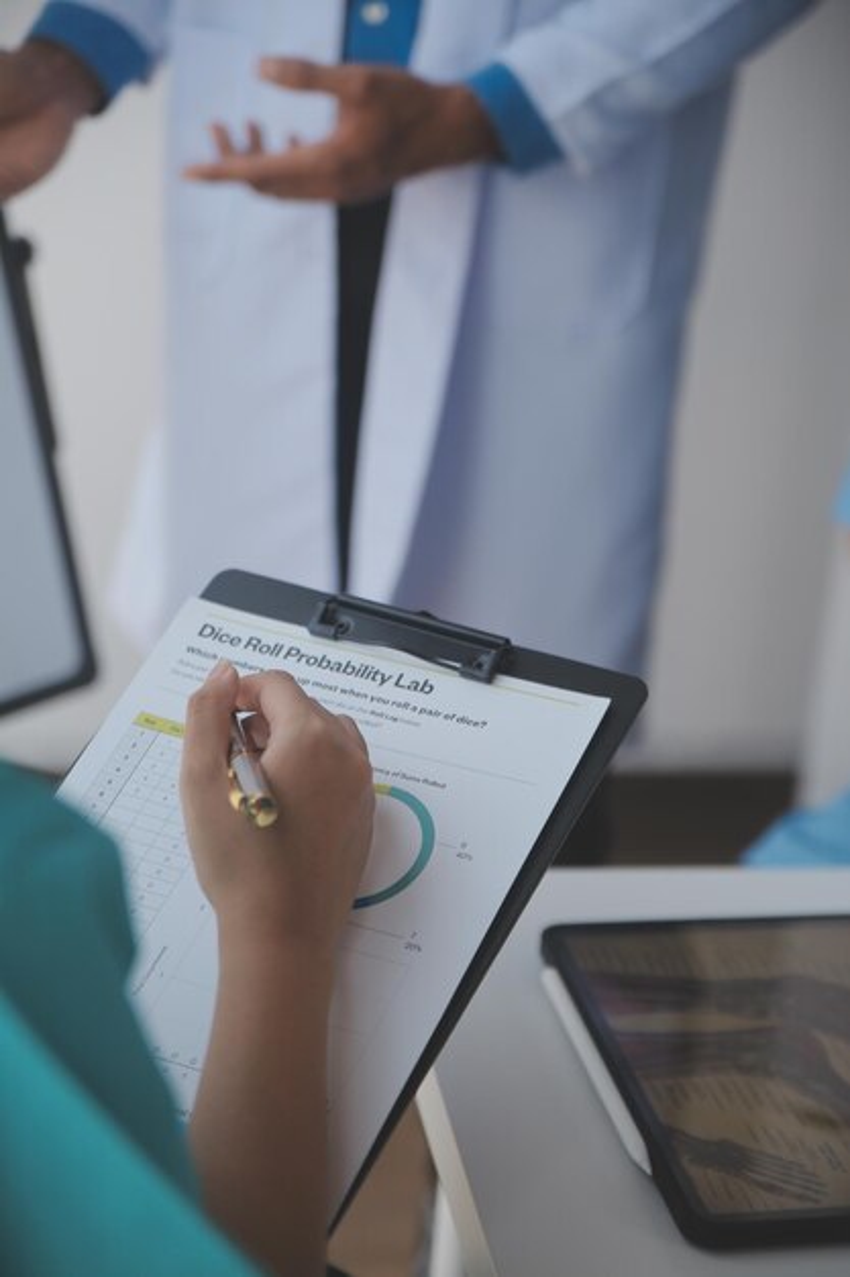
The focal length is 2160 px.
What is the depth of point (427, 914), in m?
0.94
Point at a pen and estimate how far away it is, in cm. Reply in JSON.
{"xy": [249, 780], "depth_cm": 88.1}
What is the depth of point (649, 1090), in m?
0.99
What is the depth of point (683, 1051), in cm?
102.0
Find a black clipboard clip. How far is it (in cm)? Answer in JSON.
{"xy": [414, 635], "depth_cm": 102.8}
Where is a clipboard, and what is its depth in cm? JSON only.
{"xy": [443, 865], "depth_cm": 95.6}
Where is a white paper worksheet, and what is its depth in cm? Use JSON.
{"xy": [410, 876], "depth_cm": 95.6}
